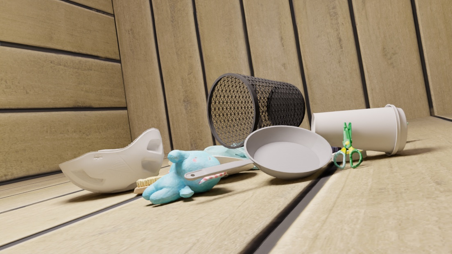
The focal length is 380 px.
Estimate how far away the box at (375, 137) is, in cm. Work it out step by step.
Edge pixels: (344, 121), (406, 121)
Real size across the view: about 20.0 cm
Apparent size = 406 - 344 = 62 px
Distance = focal length * real size / apparent size = 380 * 20.0 / 62 = 122.6 cm
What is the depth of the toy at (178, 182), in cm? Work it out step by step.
Edge pixels: (142, 196), (221, 176)
Real size across the view: about 17.8 cm
Apparent size = sqrt((221 - 142)^2 + (196 - 176)^2) = 81 px
Distance = focal length * real size / apparent size = 380 * 17.8 / 81 = 83.5 cm
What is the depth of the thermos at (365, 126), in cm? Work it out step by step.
Edge pixels: (311, 129), (407, 129)
Real size across the view: about 24.7 cm
Apparent size = 407 - 311 = 96 px
Distance = focal length * real size / apparent size = 380 * 24.7 / 96 = 97.8 cm
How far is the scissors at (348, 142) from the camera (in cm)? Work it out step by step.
Edge pixels: (351, 122), (337, 167)
Real size across the view: about 11.0 cm
Apparent size = sqrt((351 - 337)^2 + (167 - 122)^2) = 47 px
Distance = focal length * real size / apparent size = 380 * 11.0 / 47 = 88.9 cm
